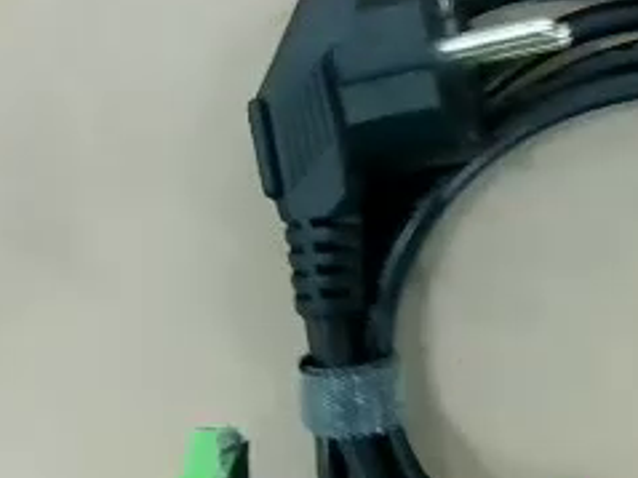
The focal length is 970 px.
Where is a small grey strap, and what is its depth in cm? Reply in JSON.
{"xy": [351, 404], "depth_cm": 17.5}
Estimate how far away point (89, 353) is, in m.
0.200
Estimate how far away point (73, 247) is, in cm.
19.6
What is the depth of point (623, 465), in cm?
20.1
